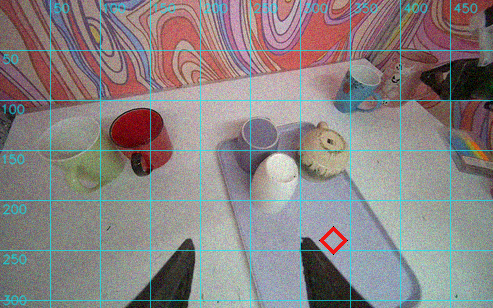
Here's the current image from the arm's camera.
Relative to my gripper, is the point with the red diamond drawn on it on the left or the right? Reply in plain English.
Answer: From what I can see, right.
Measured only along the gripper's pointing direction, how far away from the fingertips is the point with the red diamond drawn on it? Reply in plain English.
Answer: Approximately 157 millimeters.
